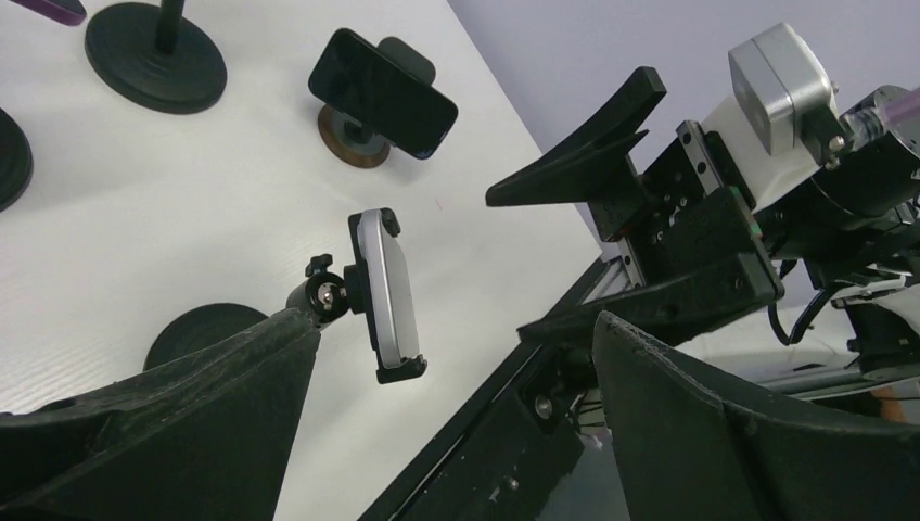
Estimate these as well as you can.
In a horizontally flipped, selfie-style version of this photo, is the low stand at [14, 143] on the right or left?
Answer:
right
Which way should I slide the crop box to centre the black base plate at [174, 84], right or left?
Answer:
left
